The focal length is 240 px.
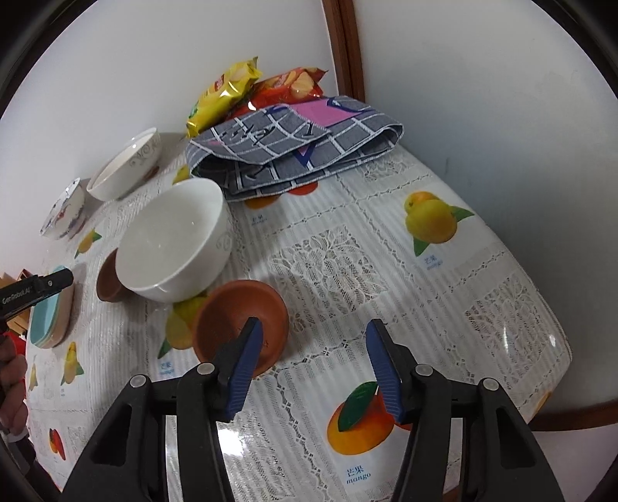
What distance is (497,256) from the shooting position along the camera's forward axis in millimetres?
170

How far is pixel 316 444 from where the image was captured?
0.124 metres

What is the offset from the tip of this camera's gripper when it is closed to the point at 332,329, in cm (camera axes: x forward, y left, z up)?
(3.7, -1.2, -1.1)

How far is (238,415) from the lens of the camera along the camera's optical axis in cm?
14.0

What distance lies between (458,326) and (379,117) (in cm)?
23.6

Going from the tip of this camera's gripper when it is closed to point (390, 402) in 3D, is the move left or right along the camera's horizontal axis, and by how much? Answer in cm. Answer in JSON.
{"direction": "right", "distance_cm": 2.7}

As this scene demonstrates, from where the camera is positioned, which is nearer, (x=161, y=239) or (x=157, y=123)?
(x=161, y=239)

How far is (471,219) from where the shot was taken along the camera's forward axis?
19.4 centimetres

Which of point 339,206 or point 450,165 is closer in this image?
point 339,206

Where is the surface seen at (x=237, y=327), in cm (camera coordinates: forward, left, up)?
(16.9, 5.8, -4.8)

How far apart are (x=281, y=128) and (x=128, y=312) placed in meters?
0.300

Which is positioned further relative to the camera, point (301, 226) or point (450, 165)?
point (450, 165)

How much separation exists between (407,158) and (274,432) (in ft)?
1.011

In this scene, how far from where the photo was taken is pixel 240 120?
0.969 ft

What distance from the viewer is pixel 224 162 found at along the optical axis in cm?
26.5

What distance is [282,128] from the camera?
28.5 cm

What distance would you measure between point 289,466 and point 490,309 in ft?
0.621

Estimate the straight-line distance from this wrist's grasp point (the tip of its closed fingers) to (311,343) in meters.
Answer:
0.040

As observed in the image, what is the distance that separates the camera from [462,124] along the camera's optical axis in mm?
271

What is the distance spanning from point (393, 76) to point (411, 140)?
145mm

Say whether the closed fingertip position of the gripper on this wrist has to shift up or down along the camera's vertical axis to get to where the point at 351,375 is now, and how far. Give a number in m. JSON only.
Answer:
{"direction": "down", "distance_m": 0.039}

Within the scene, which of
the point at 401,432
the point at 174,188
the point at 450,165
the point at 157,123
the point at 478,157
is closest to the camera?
the point at 401,432

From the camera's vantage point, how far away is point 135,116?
13.75 inches

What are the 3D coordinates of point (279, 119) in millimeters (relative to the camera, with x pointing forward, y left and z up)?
(288, 48, 202)

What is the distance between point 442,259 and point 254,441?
0.668 ft

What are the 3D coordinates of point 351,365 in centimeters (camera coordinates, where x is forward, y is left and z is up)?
(15.1, -2.6, -7.0)

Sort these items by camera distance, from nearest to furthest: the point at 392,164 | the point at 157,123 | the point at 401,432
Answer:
the point at 401,432 < the point at 392,164 < the point at 157,123
